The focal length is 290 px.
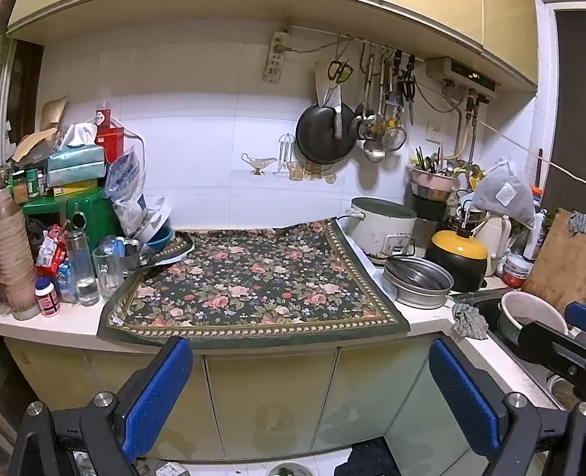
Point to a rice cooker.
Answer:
(381, 233)

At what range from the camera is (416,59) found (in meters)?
0.868

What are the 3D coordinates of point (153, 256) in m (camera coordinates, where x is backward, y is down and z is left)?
(-0.833, 0.051, 0.448)

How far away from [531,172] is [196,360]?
144.6 centimetres

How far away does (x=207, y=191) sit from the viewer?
1.008 metres

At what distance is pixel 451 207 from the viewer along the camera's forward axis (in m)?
1.109

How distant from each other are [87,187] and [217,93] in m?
0.531

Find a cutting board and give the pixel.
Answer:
[565,256]

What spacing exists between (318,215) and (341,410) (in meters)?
0.735

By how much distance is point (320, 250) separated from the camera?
104.4 centimetres

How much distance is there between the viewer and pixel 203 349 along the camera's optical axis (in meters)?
0.559

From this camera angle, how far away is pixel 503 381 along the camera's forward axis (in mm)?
459

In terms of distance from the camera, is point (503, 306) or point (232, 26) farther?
point (232, 26)

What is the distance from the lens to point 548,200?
85.9 centimetres

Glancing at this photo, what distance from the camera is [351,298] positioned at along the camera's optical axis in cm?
76.3

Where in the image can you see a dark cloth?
(372,470)

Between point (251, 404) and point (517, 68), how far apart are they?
58.86 inches

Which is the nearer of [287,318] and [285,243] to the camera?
[287,318]

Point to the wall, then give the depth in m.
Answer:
(384,184), 1.136 m

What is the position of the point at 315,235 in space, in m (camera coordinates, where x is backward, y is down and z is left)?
(-1.111, -0.009, -0.089)

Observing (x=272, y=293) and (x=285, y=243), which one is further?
(x=285, y=243)

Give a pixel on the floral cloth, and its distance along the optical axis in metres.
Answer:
(254,284), 0.790 metres
